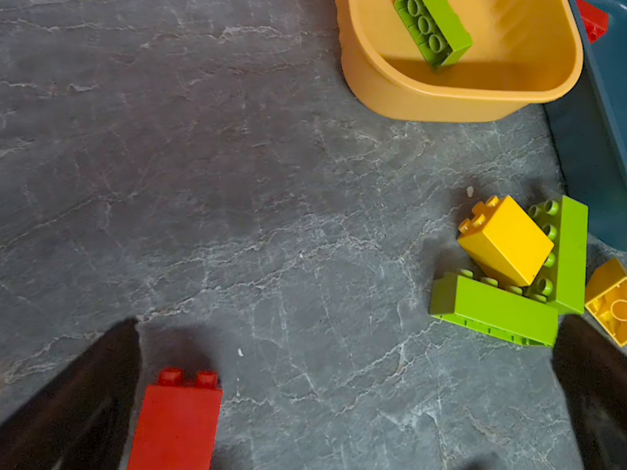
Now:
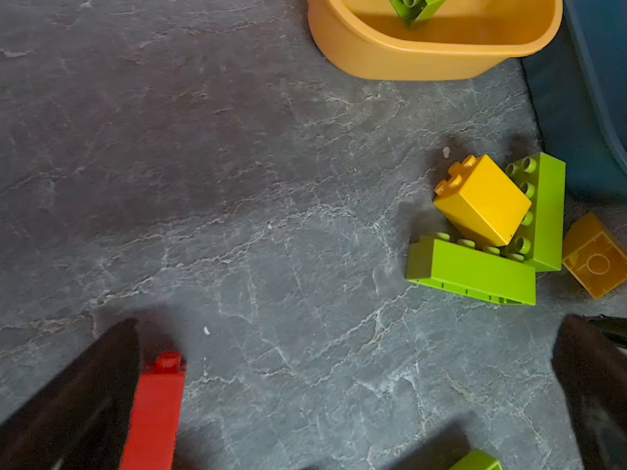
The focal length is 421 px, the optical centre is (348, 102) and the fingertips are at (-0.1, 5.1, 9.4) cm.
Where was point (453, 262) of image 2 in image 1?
[476, 299]
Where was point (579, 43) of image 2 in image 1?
[600, 90]
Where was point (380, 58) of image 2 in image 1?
[407, 100]
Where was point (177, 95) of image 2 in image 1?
[221, 129]
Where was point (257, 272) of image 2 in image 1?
[289, 299]
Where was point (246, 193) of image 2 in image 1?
[280, 222]
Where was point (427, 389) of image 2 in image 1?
[449, 426]
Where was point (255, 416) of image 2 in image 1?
[283, 440]
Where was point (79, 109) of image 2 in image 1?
[135, 139]
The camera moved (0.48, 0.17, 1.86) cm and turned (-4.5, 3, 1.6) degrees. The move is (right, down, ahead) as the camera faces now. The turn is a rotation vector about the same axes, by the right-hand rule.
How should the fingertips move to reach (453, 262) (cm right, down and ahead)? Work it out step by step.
Same point in image 1: (476, 299)
Lens distortion: small
Corrected for the turn = (476, 299) rotated by (4.5, -3, -1.6) degrees = (453, 254)
Parallax in y = 254 − 262 = -8 px, too small to triangulate
Depth by eye ≈ 22.3 cm
Right of the camera ≈ 5.6 cm
Down from the camera ≈ 7.9 cm
Offset = (right, down, depth) − fingertips = (5.6, 7.9, 22.3) − (-0.1, 5.1, 9.4) = (5.7, 2.8, 12.9) cm
If I closed now, would that point be between the fingertips? no
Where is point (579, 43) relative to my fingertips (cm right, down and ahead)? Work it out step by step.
Same point in image 1: (600, 90)
Lens distortion: small
Corrected for the turn = (600, 90) rotated by (4.5, -3, -1.6) degrees = (571, 51)
Parallax in x = 571 − 579 = -8 px, too small to triangulate
Depth by eye ≈ 25.7 cm
Right of the camera ≈ 14.1 cm
Down from the camera ≈ -3.4 cm
Offset = (right, down, depth) − fingertips = (14.1, -3.4, 25.7) − (-0.1, 5.1, 9.4) = (14.2, -8.5, 16.3) cm
If I closed now, would that point be between the fingertips? no
